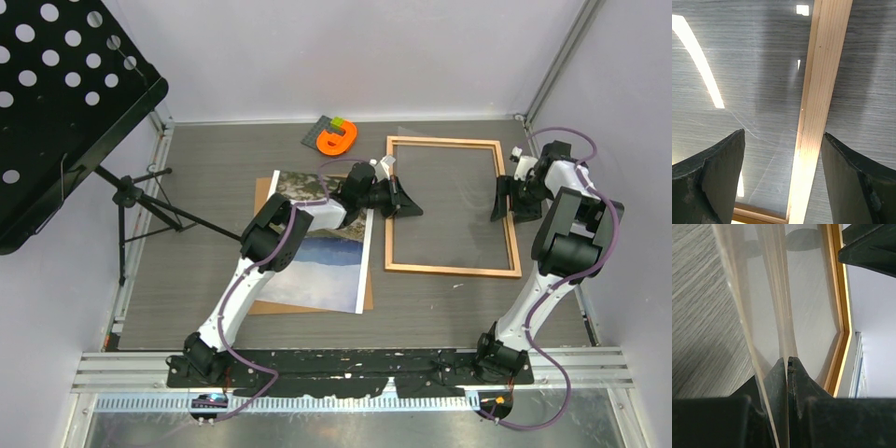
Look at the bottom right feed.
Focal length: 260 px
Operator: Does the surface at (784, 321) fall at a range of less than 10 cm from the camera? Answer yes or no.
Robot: No.
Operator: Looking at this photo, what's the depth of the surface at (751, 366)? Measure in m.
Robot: The surface at (751, 366) sits about 0.175 m away.
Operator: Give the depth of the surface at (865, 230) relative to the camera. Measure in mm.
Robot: It's about 315 mm away.
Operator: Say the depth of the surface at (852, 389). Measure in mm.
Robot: Looks like 564 mm.
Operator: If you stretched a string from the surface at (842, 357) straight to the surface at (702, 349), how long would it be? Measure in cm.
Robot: It comes to 28.0 cm.
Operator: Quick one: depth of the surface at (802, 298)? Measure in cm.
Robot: Somewhere near 25.3 cm.
